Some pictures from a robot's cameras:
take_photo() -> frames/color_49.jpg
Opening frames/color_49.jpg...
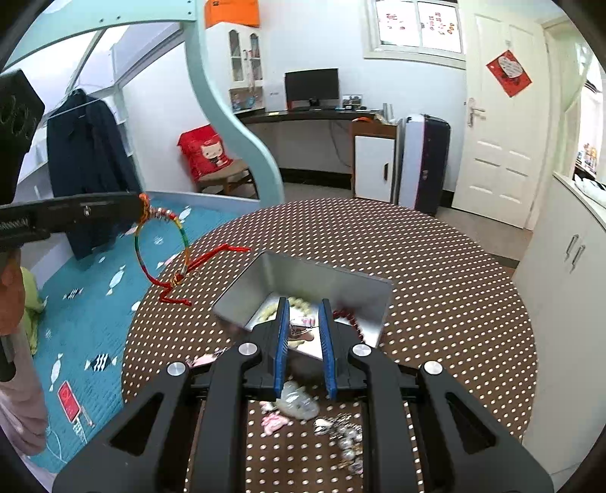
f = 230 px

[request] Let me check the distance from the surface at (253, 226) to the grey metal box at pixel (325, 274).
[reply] 9.5 inches
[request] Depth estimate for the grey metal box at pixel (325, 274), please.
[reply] 9.3 inches
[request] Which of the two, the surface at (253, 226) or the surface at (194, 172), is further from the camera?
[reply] the surface at (194, 172)
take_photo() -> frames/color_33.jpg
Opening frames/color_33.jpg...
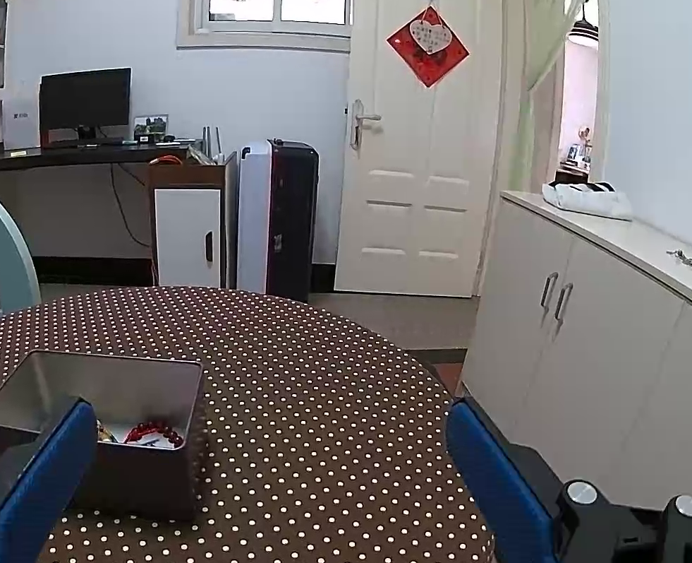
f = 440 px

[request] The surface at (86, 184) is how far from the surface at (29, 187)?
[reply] 15.0 inches
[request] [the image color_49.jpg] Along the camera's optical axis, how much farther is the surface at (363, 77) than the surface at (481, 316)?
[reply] 53.6 inches
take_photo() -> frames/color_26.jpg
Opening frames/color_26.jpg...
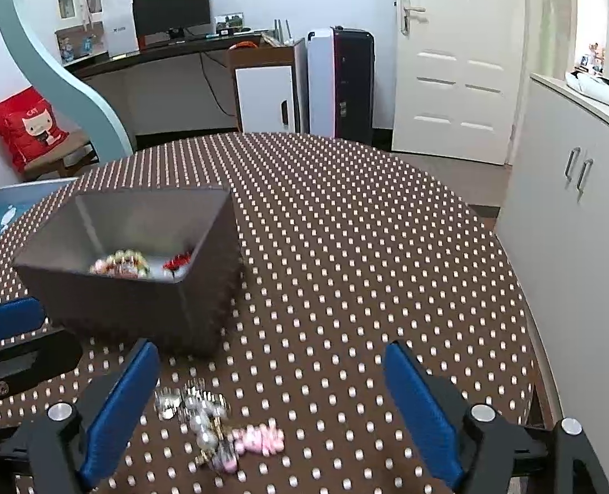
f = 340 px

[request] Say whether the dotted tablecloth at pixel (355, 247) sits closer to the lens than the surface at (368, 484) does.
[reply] nope
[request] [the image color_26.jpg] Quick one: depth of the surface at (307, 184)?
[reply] 14.4 inches
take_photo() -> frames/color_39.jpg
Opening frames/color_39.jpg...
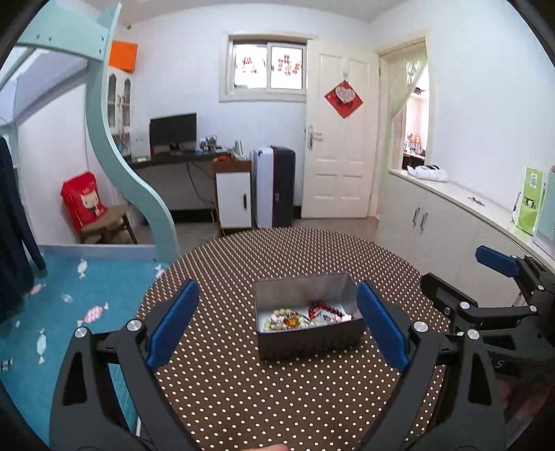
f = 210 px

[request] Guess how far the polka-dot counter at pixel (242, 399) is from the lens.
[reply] 7.2 inches
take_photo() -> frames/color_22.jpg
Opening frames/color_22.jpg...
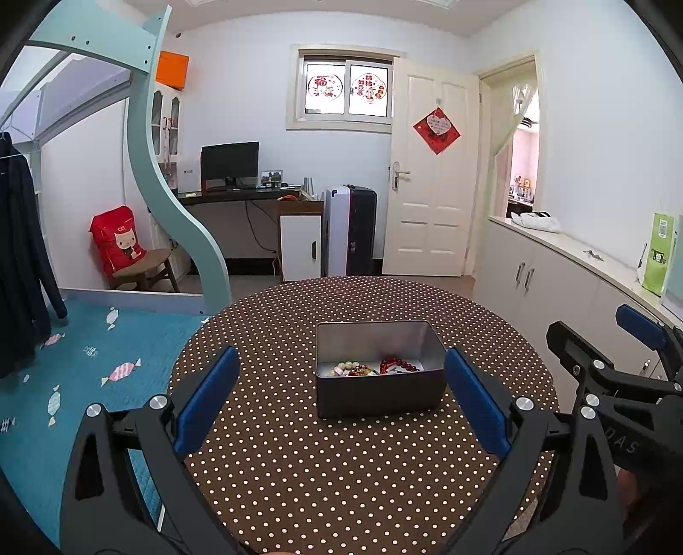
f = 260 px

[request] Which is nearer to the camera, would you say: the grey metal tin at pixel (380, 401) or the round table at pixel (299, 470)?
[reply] the round table
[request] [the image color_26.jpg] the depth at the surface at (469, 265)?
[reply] 10.2 inches
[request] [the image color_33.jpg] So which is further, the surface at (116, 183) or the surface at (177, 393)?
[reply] the surface at (116, 183)
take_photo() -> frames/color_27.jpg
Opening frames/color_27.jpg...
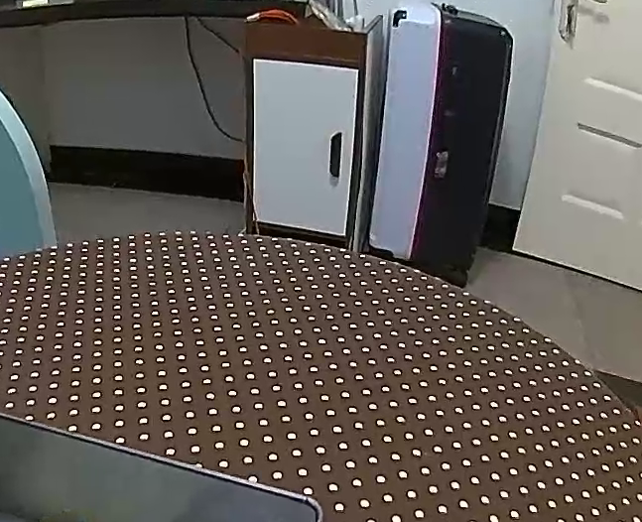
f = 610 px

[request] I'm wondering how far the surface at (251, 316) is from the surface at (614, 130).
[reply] 74.5 inches
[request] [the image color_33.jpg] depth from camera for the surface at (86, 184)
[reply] 80.2 inches
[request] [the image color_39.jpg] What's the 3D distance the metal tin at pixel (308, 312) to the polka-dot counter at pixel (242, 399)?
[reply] 6.8 inches
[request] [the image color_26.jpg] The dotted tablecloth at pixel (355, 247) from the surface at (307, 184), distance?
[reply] 4.5 inches
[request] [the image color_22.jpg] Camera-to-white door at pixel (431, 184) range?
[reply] 82.5 inches
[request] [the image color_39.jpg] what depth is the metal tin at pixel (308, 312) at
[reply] 12.4 inches
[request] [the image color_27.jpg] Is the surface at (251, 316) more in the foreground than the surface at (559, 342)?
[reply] yep
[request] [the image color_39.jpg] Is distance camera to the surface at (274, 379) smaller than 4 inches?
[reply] nope
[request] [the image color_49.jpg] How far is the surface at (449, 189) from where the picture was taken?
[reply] 71.1 inches
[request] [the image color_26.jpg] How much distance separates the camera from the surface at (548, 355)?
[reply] 32.6 inches
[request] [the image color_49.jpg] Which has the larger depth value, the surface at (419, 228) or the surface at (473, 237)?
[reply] the surface at (473, 237)
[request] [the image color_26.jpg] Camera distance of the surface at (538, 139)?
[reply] 36.5 inches
